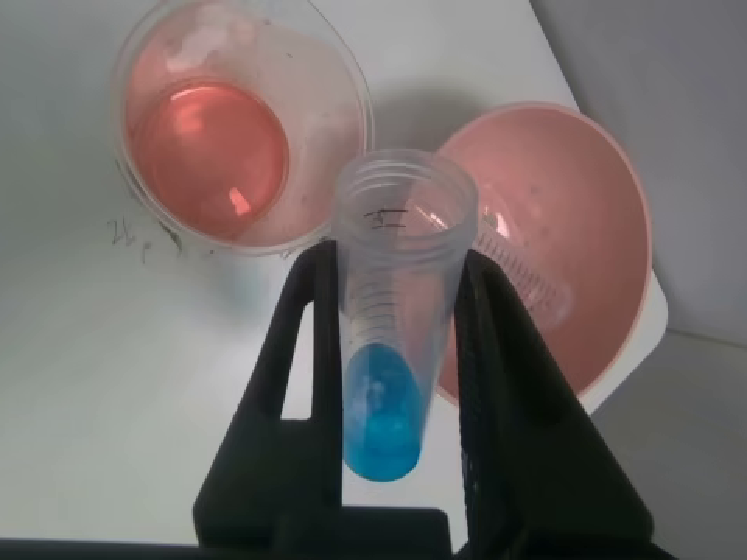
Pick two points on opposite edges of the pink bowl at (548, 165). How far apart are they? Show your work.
Actual size ≈ 7.0 cm
Opposite edges: (525, 257), (641, 193)
Apparent size = √((641 - 525)² + (257 - 193)²) = 132 px
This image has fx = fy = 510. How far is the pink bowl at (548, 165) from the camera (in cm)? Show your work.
Distance from the camera = focal length · actual size / apparent size = 510 · 7.0 / 132 = 27.0 cm
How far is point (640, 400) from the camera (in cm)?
46.3
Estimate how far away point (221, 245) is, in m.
0.249
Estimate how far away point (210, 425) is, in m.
0.265
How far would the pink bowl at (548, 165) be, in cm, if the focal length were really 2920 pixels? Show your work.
Distance from the camera = focal length · actual size / apparent size = 2920 · 7.0 / 132 = 154.8 cm
